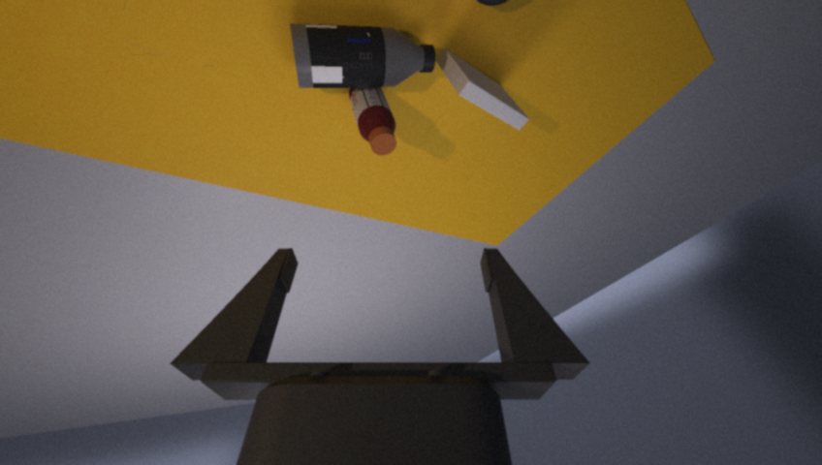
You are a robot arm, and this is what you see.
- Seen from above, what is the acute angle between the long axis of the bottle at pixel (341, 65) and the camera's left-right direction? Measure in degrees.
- about 8 deg
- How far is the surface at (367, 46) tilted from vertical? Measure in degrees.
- about 47 deg
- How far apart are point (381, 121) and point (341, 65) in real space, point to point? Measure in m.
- about 0.07 m
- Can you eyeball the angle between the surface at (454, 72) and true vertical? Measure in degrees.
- about 0 deg
